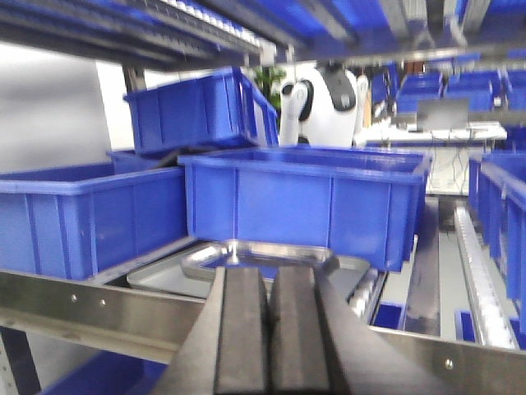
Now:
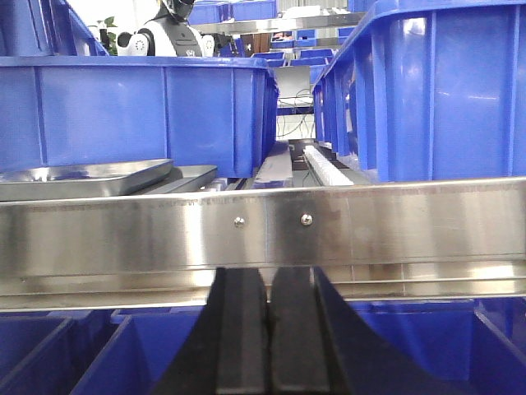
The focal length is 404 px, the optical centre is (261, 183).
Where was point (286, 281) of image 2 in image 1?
on the gripper
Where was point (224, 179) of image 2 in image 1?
[375, 272]
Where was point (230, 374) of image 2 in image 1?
on the gripper
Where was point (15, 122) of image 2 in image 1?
[218, 204]
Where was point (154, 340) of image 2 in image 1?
hidden
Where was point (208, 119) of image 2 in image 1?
[365, 220]
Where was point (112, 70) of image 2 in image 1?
[291, 176]
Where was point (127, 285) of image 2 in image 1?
hidden
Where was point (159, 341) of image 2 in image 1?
hidden
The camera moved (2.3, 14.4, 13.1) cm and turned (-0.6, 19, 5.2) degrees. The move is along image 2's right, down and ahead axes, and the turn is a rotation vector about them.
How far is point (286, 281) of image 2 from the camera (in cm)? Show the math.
Same point in image 1: it moves with the camera, so can't triangulate
Depth by eye ≈ 10.3 cm
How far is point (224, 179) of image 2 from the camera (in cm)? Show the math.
Same point in image 1: (375, 272)
Lens distortion: small
Without the rotation = (375, 272) rotated by (0.6, -19, -5.2) degrees = (245, 260)
Shift in y = 260 − 179 = 81 px
Pixels from centre = 260 − 183 = 77 px
Depth = (focal length × move down − pixels from centre × move ahead) ÷ shift = (404 × 14.4 − 77 × 13.1) ÷ 81 = (5817.6 − 1008.7) ÷ 81 = 4808.9 ÷ 81 = 59.4 cm
